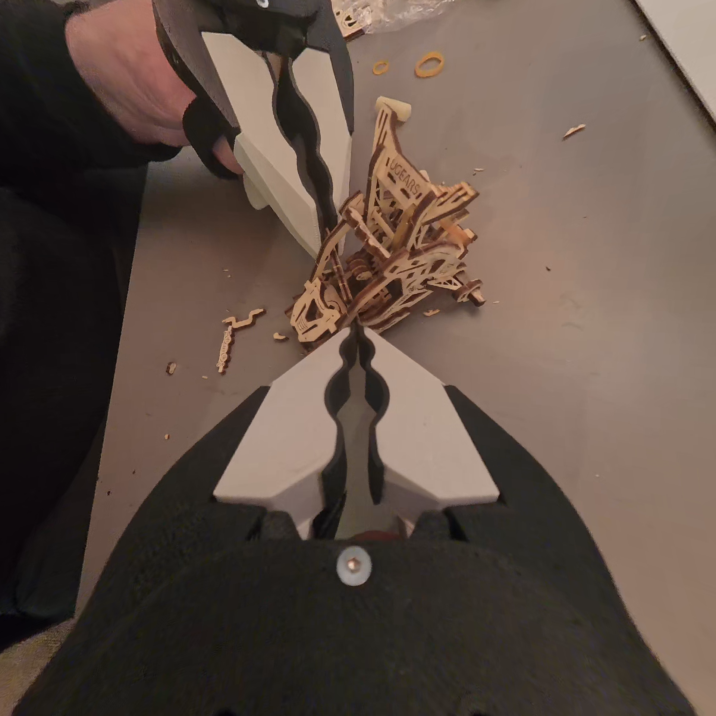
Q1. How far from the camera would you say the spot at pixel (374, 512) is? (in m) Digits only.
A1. 0.147

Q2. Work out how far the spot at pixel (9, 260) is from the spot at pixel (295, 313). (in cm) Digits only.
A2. 20.3

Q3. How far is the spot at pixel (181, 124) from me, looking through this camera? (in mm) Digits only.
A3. 183

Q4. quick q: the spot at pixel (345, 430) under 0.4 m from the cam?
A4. Yes

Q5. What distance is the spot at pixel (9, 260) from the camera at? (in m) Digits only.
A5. 0.199

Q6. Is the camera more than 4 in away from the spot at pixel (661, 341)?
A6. Yes

